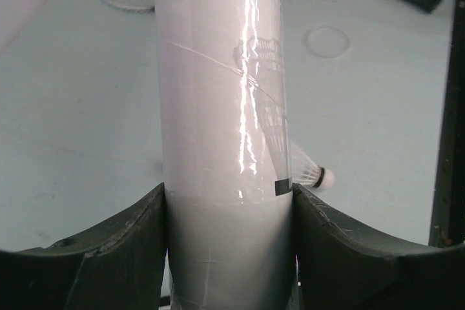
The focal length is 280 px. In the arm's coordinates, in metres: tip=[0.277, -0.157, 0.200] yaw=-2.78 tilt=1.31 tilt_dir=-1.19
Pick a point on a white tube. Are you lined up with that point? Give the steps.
White tube: at (227, 169)
Spot straight below the gripper: (232, 189)
Gap right in the image ≈ 0.003 m
Gap up in the image ≈ -0.006 m (measured in the arm's xy plane; from this camera angle, the point appears above the landing spot)
Image right, in the arm's axes = (cos(yaw), sin(yaw)) = (cos(-2.78), sin(-2.78)) = (-0.935, -0.354)
Image up, in the arm's axes = (-sin(yaw), cos(yaw)) = (0.354, -0.935)
Move = gap right × image right + gap up × image up = 0.003 × (-0.935, -0.354) + (-0.006) × (0.354, -0.935) = (-0.005, 0.005) m
New position = tip + move = (0.277, -0.157) + (-0.005, 0.005) = (0.272, -0.152) m
Distance to move = √((-0.005)² + 0.005²) = 0.007 m
Lined up (within 0.02 m)? 0.007 < 0.02, so yes
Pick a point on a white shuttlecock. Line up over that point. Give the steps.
White shuttlecock: at (314, 177)
Spot straight below the gripper: (232, 189)
Gap right in the image ≈ 0.078 m
Gap up in the image ≈ 0.065 m
Image right, in the arm's axes = (cos(yaw), sin(yaw)) = (cos(-2.78), sin(-2.78)) = (-0.935, -0.354)
Image up, in the arm's axes = (-sin(yaw), cos(yaw)) = (0.354, -0.935)
Move = gap right × image right + gap up × image up = 0.078 × (-0.935, -0.354) + 0.065 × (0.354, -0.935) = (-0.050, -0.088) m
New position = tip + move = (0.277, -0.157) + (-0.050, -0.088) = (0.227, -0.245) m
Distance to move = √((-0.050)² + (-0.088)²) = 0.101 m
Lined up before the move (within 0.02 m)? 0.101 ≥ 0.02, so no
